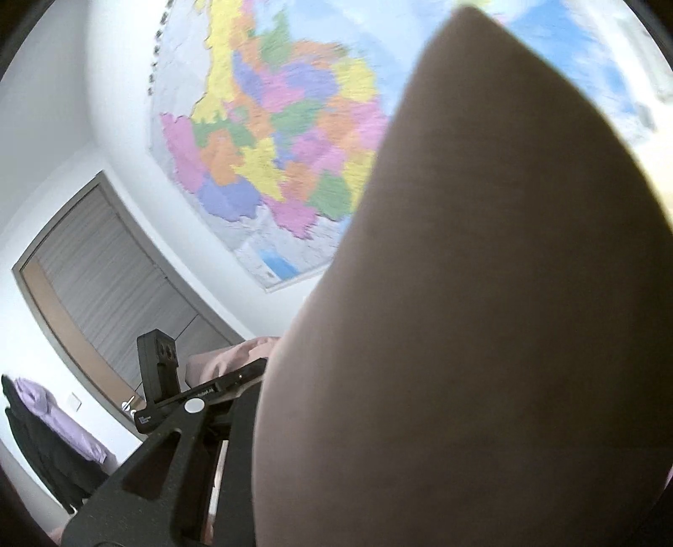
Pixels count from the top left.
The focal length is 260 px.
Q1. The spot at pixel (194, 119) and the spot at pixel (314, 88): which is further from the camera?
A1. the spot at pixel (194, 119)

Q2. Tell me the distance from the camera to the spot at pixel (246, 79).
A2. about 25.7cm

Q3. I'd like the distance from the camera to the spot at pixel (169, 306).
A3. about 104.0cm

